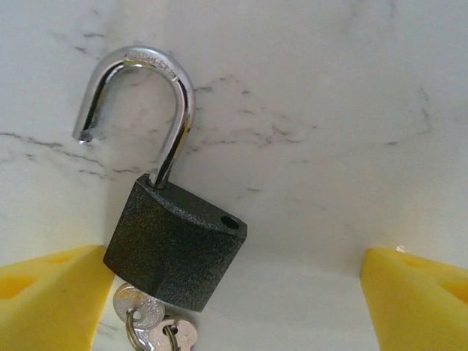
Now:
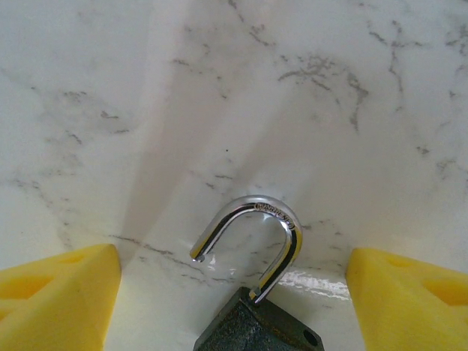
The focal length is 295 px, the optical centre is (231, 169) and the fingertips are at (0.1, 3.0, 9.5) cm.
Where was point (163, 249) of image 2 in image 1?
[50, 141]
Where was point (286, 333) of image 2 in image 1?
[194, 214]
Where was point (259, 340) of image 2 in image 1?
[161, 223]
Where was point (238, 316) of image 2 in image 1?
[136, 200]
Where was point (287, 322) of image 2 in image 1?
[198, 206]
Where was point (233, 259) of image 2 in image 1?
[131, 143]
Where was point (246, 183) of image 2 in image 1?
[123, 40]
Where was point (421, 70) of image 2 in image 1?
out of view
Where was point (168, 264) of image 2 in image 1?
[60, 159]
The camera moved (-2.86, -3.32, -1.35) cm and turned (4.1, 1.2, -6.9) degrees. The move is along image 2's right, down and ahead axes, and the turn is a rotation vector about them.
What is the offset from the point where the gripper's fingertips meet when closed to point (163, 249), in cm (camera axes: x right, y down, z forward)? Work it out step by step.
Match in image 1: (50, 141)
Lens distortion: small
With the camera's turn undone = (50, 141) rotated by (-4.1, -1.2, 6.9) degrees = (46, 140)
Shift in x = 46 - 163 = -117 px
Pixels from centre = 46 - 231 = -185 px
Depth = (focal length * move right - pixels from centre * move ahead) / shift = (295 * (-2.86) - (-185) * (-1.35)) / (-117) = (-843.7 - 249.75) / (-117) = -1093.45 / (-117) = 9.3 cm
Right of the camera = (x - centre x) * depth / focal length = (163 - 231) * 9.3 / 295 = -2.1 cm
Down from the camera = (y - centre y) * depth / focal length = (249 - 169) * 9.3 / 295 = 2.5 cm
Offset = (right, down, depth) - fingertips = (-2.1, 2.5, 9.3) - (0.1, 3.0, 9.5) = (-2.2, -0.5, -0.2) cm
Is that point where the fingertips would close? maybe
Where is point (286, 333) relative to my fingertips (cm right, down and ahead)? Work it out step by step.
Match in image 1: (194, 214)
Lens distortion: small
With the camera's turn undone = (194, 214) rotated by (-4.1, -1.2, 6.9) degrees = (181, 231)
Shift in x = 181 - 286 = -105 px
Pixels from centre = 181 - 231 = -50 px
Depth = (focal length * move right - pixels from centre * move ahead) / shift = (295 * (-2.86) - (-50) * (-1.35)) / (-105) = (-843.7 - 67.5) / (-105) = -911.2 / (-105) = 8.7 cm
Right of the camera = (x - centre x) * depth / focal length = (286 - 231) * 8.7 / 295 = 1.6 cm
Down from the camera = (y - centre y) * depth / focal length = (333 - 169) * 8.7 / 295 = 4.8 cm
Offset = (right, down, depth) - fingertips = (1.6, 4.8, 8.7) - (0.1, 3.0, 9.5) = (1.5, 1.8, -0.8) cm
Is that point where the fingertips would close? maybe
